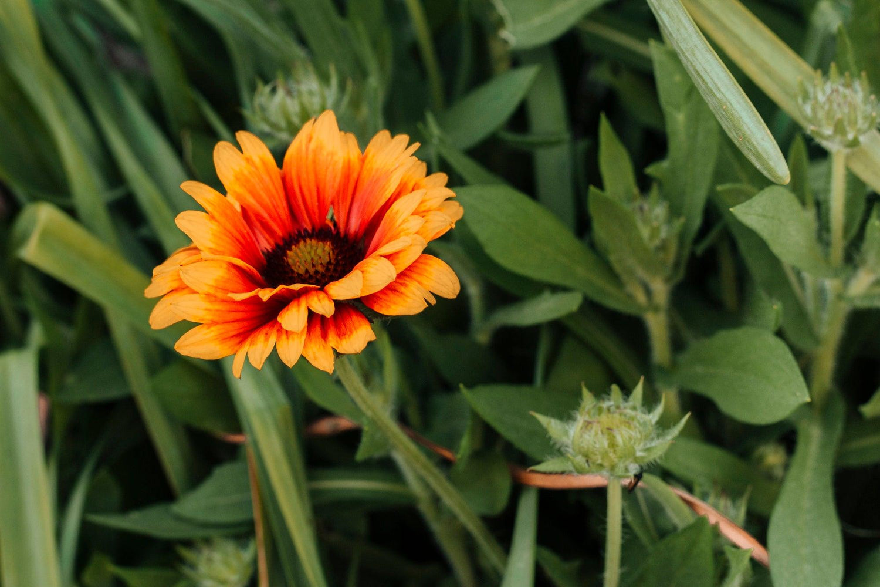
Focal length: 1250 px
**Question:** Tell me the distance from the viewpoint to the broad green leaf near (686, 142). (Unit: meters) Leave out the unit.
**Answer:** 0.278

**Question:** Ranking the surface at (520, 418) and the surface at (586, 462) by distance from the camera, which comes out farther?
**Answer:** surface at (520, 418)

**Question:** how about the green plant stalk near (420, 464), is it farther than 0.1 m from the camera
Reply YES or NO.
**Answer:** YES

